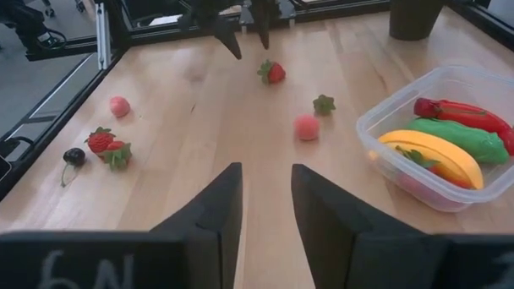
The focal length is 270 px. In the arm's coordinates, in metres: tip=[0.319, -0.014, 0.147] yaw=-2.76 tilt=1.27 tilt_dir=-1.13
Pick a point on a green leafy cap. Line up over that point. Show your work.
Green leafy cap: at (270, 71)
Spot straight below the gripper: below the image
Gap right in the image ≈ 0.017 m
Gap up in the image ≈ 0.337 m
Image right, in the arm's axes = (cos(yaw), sin(yaw)) = (cos(-2.76), sin(-2.76)) = (-0.928, -0.372)
Image up, in the arm's axes = (-sin(yaw), cos(yaw)) = (0.372, -0.928)
Move = gap right × image right + gap up × image up = 0.017 × (-0.928, -0.372) + 0.337 × (0.372, -0.928) = (0.110, -0.319) m
New position = tip + move = (0.319, -0.014) + (0.110, -0.319) = (0.429, -0.333) m
Length of the move = √(0.110² + (-0.319)²) = 0.337 m
Lined up already (within 0.02 m)? 0.337 ≥ 0.02, so no
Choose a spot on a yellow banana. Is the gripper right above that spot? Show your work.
Yellow banana: at (430, 154)
Spot straight below the gripper: below the image
Gap right in the image ≈ 0.151 m
Gap up in the image ≈ 0.117 m
Image right, in the arm's axes = (cos(yaw), sin(yaw)) = (cos(-2.76), sin(-2.76)) = (-0.928, -0.372)
Image up, in the arm's axes = (-sin(yaw), cos(yaw)) = (0.372, -0.928)
Move = gap right × image right + gap up × image up = 0.151 × (-0.928, -0.372) + 0.117 × (0.372, -0.928) = (-0.097, -0.165) m
New position = tip + move = (0.319, -0.014) + (-0.097, -0.165) = (0.222, -0.179) m
Length of the move = √((-0.097)² + (-0.165)²) = 0.191 m
Lined up (within 0.02 m)? 0.191 ≥ 0.02, so no
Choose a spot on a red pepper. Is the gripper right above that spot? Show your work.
Red pepper: at (462, 114)
Spot straight below the gripper: below the image
Gap right in the image ≈ 0.211 m
Gap up in the image ≈ 0.169 m
Image right, in the arm's axes = (cos(yaw), sin(yaw)) = (cos(-2.76), sin(-2.76)) = (-0.928, -0.372)
Image up, in the arm's axes = (-sin(yaw), cos(yaw)) = (0.372, -0.928)
Move = gap right × image right + gap up × image up = 0.211 × (-0.928, -0.372) + 0.169 × (0.372, -0.928) = (-0.133, -0.235) m
New position = tip + move = (0.319, -0.014) + (-0.133, -0.235) = (0.186, -0.249) m
Length of the move = √((-0.133)² + (-0.235)²) = 0.270 m
Lined up (within 0.02 m)? 0.270 ≥ 0.02, so no
